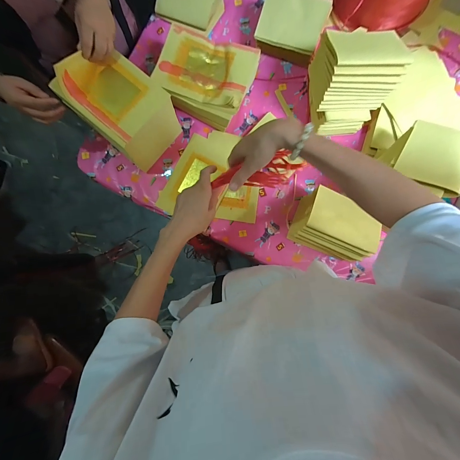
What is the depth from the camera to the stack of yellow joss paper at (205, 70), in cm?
62.7
